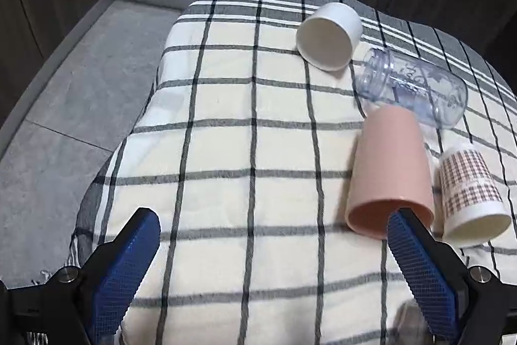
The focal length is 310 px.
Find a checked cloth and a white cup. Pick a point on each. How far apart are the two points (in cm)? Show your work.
Checked cloth: pixel (258, 325), depth ≈ 19.8 cm
White cup: pixel (328, 38), depth ≈ 32.9 cm
Gap across the image ≈ 25.7 cm
Depth gap = 32.9 − 19.8 = 13.1 cm
Distance = √(gap across the image² + depth gap²) = √(25.7² + 13.1²) = 28.8 cm
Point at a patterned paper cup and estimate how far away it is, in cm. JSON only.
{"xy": [477, 217], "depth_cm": 22.0}
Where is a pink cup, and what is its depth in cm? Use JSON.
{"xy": [390, 170], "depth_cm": 22.3}
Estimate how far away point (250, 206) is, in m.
0.25
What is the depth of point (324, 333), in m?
0.20
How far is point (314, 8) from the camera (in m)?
0.44
